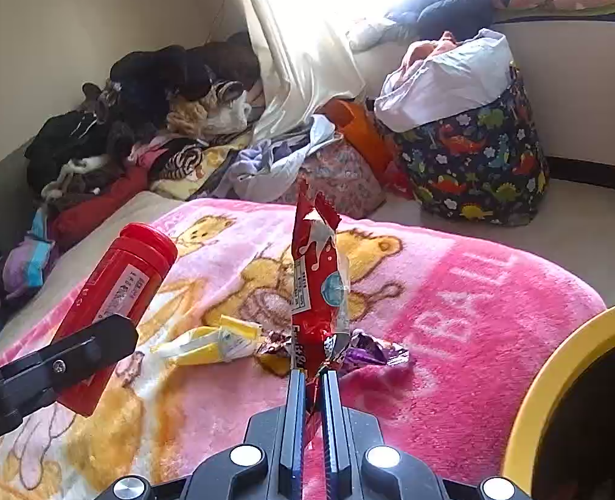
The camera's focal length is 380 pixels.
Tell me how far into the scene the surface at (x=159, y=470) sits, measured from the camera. Approx. 25.6 cm
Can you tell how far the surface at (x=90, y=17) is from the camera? Approx. 185.8 cm
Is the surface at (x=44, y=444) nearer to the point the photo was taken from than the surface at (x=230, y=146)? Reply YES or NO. YES
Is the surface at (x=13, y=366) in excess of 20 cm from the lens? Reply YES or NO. NO
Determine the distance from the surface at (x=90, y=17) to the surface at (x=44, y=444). Approx. 265.8 cm
